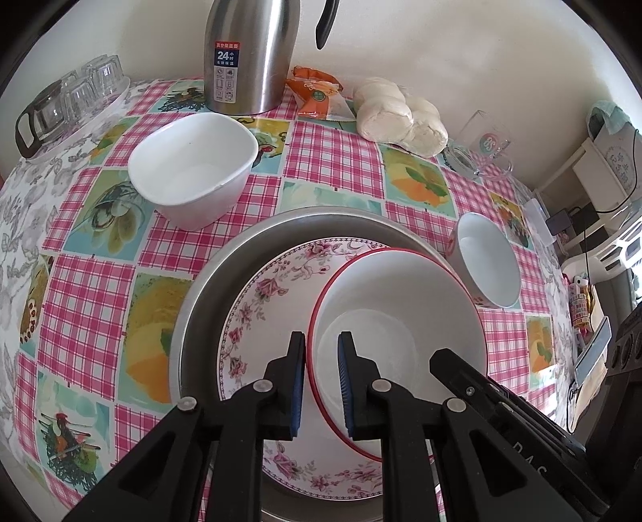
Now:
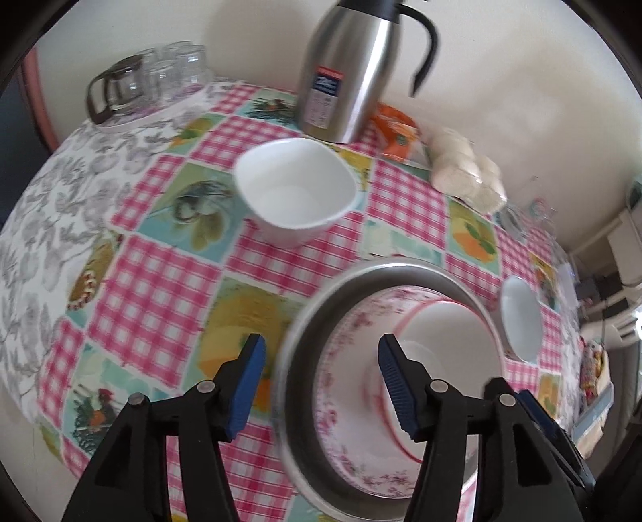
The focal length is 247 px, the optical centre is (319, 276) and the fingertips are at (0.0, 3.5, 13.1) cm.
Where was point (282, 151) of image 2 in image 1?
[179, 132]
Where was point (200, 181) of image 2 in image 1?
[114, 185]
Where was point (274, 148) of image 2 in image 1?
[170, 131]
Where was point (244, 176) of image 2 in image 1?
[139, 166]
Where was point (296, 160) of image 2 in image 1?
[195, 137]
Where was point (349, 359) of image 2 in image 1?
[261, 339]
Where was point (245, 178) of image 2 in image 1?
[141, 168]
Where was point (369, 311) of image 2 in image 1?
[280, 276]
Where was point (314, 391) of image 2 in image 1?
[217, 380]
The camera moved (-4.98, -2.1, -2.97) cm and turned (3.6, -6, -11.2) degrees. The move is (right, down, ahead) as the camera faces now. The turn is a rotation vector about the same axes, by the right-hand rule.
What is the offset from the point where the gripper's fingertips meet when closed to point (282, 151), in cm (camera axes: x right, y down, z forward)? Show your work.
Same point in image 1: (179, 132)
Lens distortion: too large to triangulate
Depth by eye ≈ 23.7 cm
Right of the camera ≈ -4.0 cm
Down from the camera ≈ -13.2 cm
Offset = (right, down, depth) − fingertips = (-4.0, -13.2, 23.7) − (0.0, 3.5, 13.1) = (-4.0, -16.7, 10.6) cm
Would the fingertips close on that exact spot? no
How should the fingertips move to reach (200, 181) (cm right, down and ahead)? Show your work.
Same point in image 1: (114, 185)
Lens distortion: too large to triangulate
Depth by eye ≈ 26.1 cm
Right of the camera ≈ -14.7 cm
Down from the camera ≈ -11.6 cm
Offset = (right, down, depth) − fingertips = (-14.7, -11.6, 26.1) − (0.0, 3.5, 13.1) = (-14.7, -15.1, 13.0) cm
Would the fingertips close on that exact spot? no
